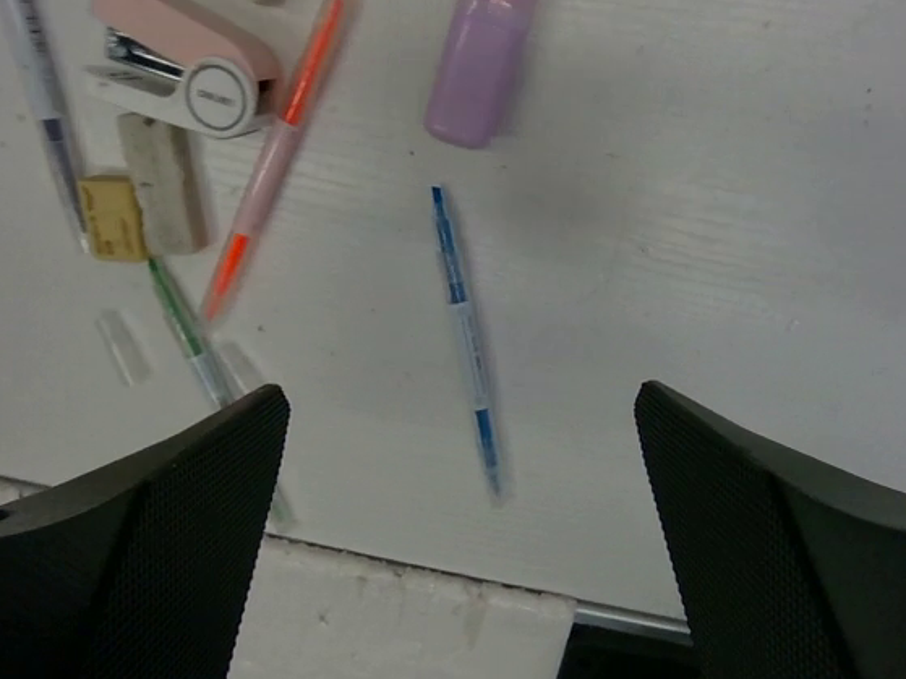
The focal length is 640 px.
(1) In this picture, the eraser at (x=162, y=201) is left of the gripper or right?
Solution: Confirmed: left.
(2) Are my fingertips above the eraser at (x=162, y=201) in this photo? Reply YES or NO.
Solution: NO.
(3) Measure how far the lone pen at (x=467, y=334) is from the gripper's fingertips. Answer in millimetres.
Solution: The fingertips are 108 mm from the lone pen at (x=467, y=334).
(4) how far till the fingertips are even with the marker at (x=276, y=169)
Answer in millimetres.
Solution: I'd say 108 mm.
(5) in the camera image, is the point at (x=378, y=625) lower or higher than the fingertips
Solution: In the camera image, the point at (x=378, y=625) appears lower than the fingertips.
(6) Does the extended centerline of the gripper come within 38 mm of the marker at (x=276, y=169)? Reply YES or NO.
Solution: NO
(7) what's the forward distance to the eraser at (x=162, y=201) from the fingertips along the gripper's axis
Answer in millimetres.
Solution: About 103 mm, forward only.
